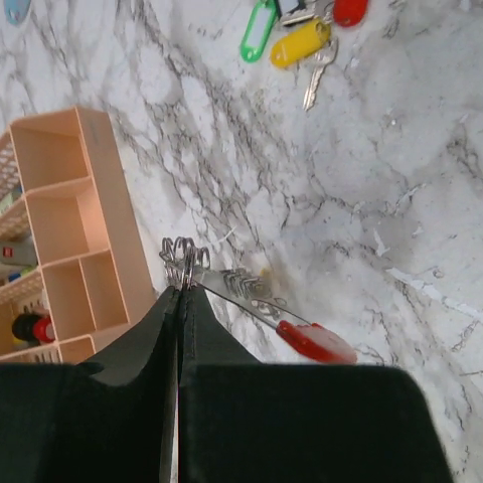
Query: Which direction, right or left, do you sweep the green tag seen at (263, 17) to get it closer to the gripper, as the camera sees it? Return JSON.
Result: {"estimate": "left"}
Query: Relative to the yellow-tagged key seen at (303, 42), which way, right or left in the camera view, is the gripper's sideways misalignment? Return JSON.
Result: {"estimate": "left"}
